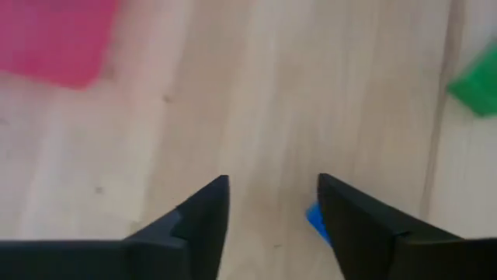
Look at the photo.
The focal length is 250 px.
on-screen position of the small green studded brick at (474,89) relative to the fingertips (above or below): above
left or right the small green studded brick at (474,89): right
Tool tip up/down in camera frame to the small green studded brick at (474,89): up
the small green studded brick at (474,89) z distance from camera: 6 in
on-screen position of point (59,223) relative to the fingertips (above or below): below
